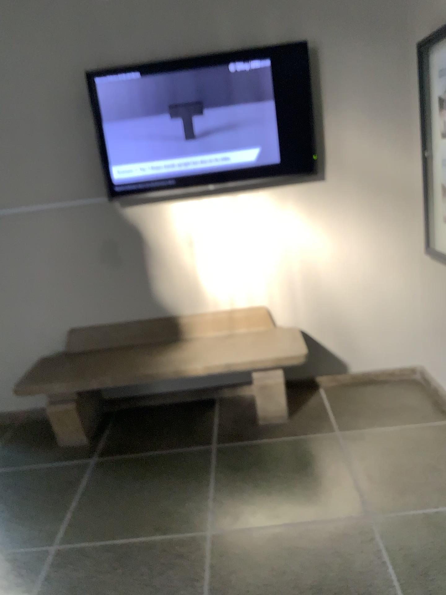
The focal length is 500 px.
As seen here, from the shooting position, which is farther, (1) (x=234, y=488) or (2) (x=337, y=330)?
(2) (x=337, y=330)

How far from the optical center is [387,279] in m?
3.22

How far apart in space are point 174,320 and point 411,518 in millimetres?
1803

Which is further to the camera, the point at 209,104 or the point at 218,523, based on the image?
the point at 209,104

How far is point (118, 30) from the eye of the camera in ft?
9.40

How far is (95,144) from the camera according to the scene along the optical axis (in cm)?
302

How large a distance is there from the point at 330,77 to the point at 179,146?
38.1 inches

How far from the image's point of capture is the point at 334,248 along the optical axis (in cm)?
318

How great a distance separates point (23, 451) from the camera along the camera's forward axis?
3090 millimetres

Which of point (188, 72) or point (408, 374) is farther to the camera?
point (408, 374)

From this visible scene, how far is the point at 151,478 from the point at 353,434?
1.11 metres

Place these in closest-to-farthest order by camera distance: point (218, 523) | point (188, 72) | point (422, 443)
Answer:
point (218, 523)
point (422, 443)
point (188, 72)

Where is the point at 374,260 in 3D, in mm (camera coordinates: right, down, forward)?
(956, -225, 3189)

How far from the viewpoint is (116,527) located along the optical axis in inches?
89.4

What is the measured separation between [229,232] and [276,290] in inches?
19.1

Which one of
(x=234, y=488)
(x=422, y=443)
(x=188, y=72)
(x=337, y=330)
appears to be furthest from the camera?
(x=337, y=330)

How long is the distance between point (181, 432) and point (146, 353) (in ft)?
1.74

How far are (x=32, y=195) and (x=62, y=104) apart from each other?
0.58 meters

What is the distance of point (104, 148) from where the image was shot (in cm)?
300

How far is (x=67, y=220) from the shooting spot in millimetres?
3162

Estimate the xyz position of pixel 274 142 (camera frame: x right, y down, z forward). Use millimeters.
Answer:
(294, -899, 2928)

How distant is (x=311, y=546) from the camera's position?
2014mm

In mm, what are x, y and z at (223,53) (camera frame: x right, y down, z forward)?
(-5, -1392, 2879)
